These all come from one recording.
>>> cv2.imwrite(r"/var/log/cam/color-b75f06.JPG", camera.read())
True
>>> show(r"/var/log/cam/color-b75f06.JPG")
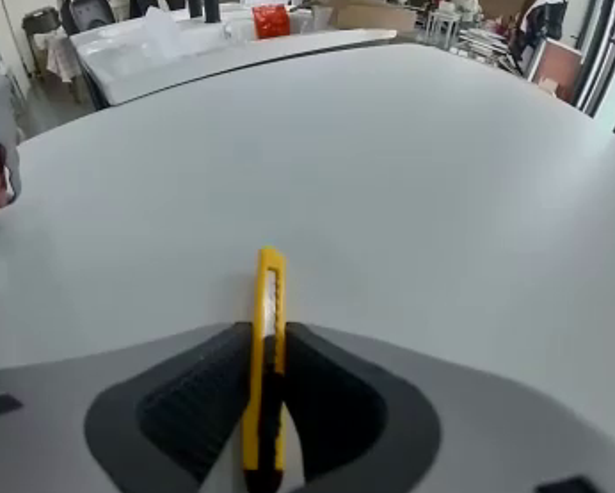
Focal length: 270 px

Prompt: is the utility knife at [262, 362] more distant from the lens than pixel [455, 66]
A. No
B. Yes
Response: A

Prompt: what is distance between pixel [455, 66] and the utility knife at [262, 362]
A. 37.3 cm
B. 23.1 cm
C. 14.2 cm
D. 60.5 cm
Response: D

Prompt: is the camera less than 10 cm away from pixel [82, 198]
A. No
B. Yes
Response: A

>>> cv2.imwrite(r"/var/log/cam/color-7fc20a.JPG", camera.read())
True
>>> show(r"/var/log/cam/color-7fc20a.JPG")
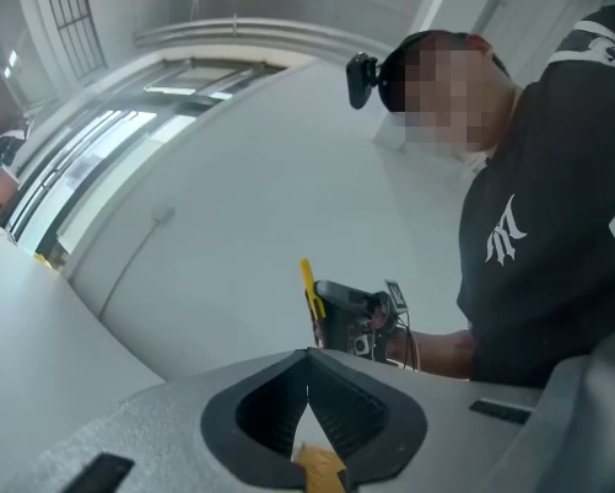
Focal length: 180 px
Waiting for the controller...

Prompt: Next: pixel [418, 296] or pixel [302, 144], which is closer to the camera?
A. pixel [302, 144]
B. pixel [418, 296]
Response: B

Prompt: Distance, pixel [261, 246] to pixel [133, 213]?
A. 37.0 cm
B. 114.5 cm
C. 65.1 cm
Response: C

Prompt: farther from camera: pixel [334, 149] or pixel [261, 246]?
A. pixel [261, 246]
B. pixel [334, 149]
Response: B

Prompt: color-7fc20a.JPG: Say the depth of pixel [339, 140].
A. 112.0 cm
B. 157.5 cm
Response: A

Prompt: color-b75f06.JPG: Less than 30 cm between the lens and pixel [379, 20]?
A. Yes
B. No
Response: B

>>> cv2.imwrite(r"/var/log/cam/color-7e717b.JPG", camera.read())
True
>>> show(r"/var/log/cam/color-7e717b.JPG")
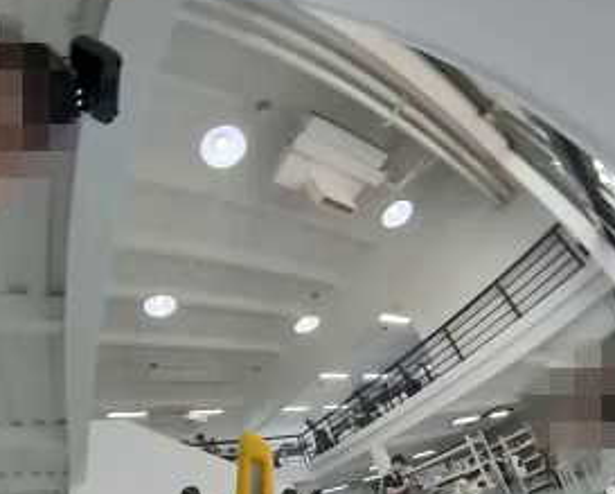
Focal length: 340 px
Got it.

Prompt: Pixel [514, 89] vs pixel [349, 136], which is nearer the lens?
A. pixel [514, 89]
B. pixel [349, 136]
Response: A

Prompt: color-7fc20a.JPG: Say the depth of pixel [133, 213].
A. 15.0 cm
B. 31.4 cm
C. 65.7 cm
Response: C

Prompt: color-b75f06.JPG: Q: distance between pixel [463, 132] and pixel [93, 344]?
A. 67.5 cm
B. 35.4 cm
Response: B

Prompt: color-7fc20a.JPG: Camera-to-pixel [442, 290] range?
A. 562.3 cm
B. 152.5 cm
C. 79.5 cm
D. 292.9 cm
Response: C

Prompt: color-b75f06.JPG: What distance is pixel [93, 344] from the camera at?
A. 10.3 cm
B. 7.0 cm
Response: A

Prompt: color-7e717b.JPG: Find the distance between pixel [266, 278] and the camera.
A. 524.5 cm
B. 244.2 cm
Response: A

